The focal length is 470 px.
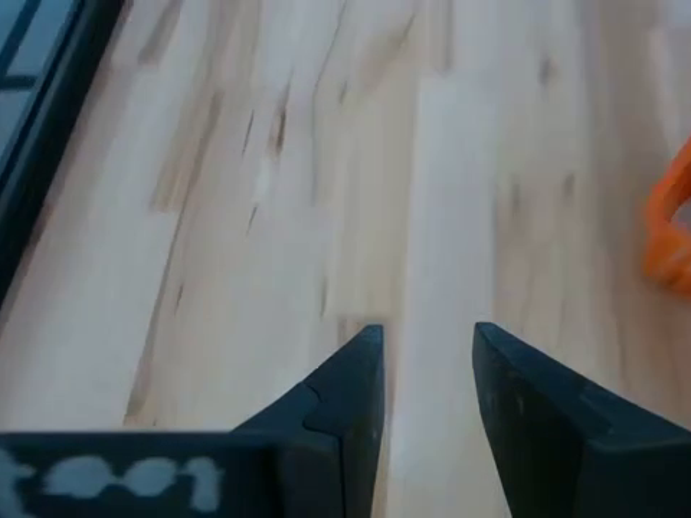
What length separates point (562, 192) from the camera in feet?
0.737

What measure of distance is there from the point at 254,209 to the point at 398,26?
0.150 m

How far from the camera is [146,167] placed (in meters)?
0.295

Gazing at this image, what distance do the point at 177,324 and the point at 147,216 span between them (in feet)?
0.237

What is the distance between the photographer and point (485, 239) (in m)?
0.225

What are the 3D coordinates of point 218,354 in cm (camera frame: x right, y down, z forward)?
(-6.2, 4.7, 23.5)

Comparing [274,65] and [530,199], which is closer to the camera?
[530,199]

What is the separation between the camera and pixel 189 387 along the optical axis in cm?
23.2

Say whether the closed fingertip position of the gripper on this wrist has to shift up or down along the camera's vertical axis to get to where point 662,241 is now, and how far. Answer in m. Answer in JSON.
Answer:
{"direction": "up", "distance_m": 0.027}

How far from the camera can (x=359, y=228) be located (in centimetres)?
24.4

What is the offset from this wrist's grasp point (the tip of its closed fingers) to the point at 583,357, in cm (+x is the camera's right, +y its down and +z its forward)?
(8.3, 2.3, 8.5)

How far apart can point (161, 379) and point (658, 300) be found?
23.7 cm

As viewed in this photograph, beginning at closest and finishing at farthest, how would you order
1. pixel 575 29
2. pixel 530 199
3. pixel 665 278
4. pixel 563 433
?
1. pixel 563 433
2. pixel 665 278
3. pixel 530 199
4. pixel 575 29

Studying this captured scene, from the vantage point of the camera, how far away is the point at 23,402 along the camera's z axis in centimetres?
25.1

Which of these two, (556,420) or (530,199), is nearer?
(556,420)

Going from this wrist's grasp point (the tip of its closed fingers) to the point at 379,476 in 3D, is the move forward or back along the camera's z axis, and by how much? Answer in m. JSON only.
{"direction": "forward", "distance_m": 0.088}

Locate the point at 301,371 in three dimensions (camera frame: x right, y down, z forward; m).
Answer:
(-0.020, 0.053, 0.222)

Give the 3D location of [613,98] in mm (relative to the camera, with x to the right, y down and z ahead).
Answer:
(145, -87, 238)

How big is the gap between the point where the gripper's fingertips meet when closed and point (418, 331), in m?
0.109

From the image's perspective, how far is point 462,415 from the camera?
0.197 m

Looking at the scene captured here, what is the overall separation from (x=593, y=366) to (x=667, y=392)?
30 mm

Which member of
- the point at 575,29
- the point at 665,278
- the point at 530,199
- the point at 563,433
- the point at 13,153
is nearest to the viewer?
the point at 563,433

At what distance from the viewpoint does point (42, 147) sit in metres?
0.306

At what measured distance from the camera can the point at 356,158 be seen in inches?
10.31

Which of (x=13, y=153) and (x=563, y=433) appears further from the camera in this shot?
(x=13, y=153)

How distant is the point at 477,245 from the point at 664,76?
0.467ft

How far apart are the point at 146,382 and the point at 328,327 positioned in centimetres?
9.5
